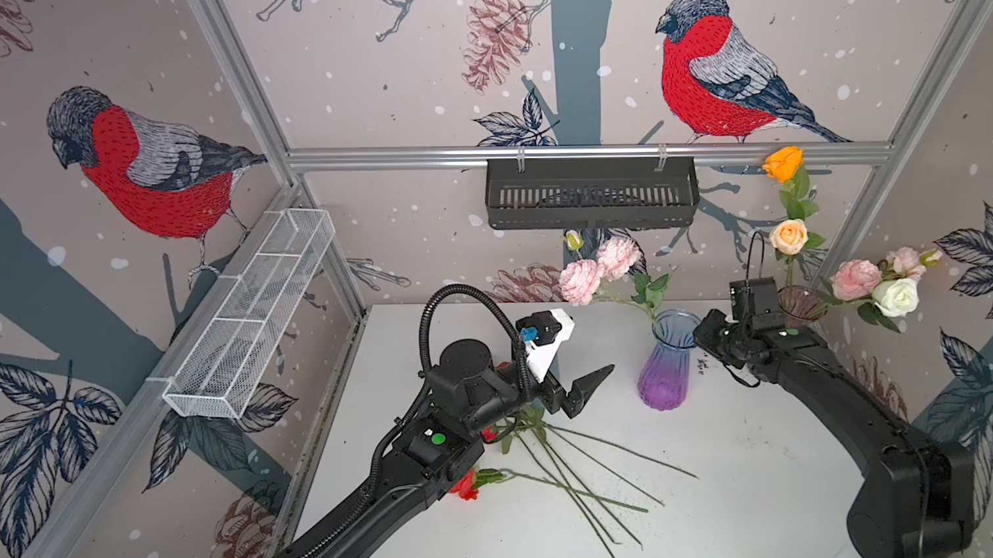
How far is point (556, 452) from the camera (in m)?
0.96
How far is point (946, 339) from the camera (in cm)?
82.5
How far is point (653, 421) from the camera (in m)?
1.03
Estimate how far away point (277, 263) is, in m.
0.90
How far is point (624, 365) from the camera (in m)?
1.11
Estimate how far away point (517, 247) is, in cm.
117.7
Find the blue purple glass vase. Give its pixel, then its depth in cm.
(663, 380), 109.5 cm
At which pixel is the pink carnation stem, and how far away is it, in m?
(857, 279), 0.829 m
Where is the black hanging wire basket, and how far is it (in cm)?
(552, 197), 109.7 cm
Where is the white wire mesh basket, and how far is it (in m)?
(284, 251), 0.919 m
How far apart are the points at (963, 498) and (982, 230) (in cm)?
51.2
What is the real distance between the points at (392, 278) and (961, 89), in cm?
123.8
